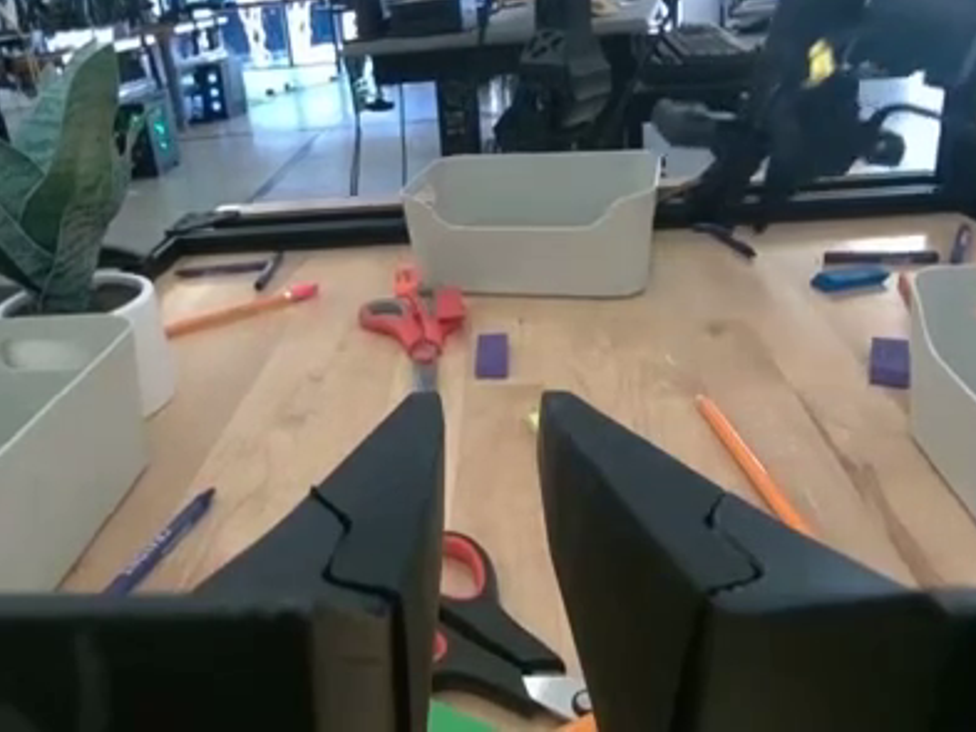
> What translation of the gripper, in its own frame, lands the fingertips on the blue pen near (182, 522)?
left by 125 mm / down by 182 mm / forward by 230 mm
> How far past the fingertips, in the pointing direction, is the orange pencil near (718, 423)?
275 mm
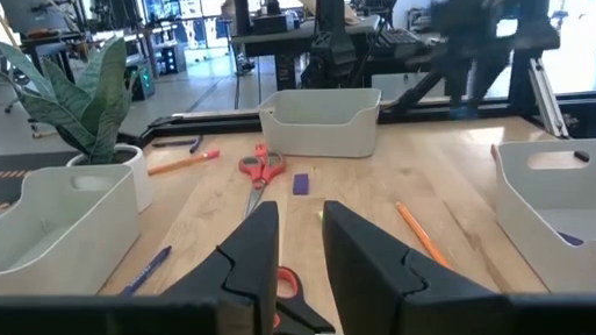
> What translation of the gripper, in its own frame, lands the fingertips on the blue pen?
left by 126 mm / down by 182 mm / forward by 230 mm
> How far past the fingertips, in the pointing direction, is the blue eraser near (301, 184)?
380 mm
